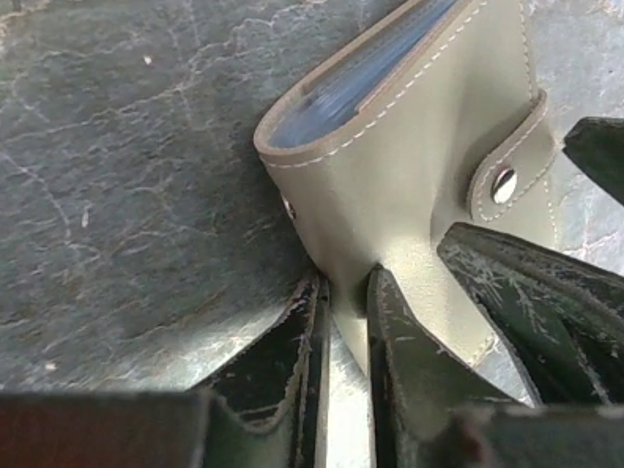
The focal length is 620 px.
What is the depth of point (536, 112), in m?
0.162
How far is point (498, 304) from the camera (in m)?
0.142
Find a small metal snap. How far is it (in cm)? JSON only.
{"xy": [506, 182], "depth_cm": 16.0}
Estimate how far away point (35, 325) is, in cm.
10.4
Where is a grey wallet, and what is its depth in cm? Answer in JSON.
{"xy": [418, 134], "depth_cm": 13.1}
